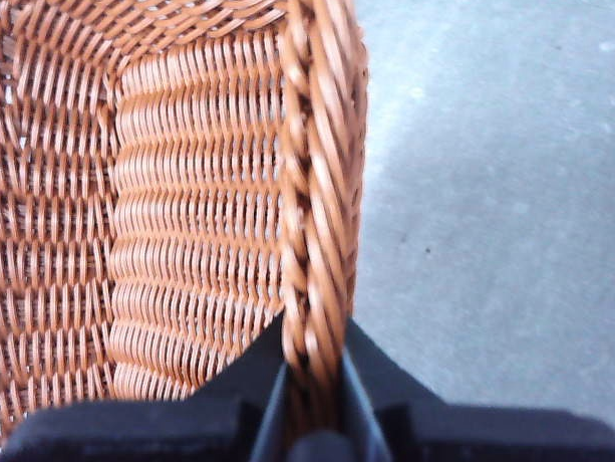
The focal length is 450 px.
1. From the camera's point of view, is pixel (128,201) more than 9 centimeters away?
Yes.
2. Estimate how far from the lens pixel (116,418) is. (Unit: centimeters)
5.5 centimeters.
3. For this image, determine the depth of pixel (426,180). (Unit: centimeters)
42.5 centimeters.
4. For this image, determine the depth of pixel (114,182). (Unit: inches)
9.1 inches.
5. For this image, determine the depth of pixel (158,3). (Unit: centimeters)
18.1 centimeters.
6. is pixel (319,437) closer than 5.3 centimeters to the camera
No.
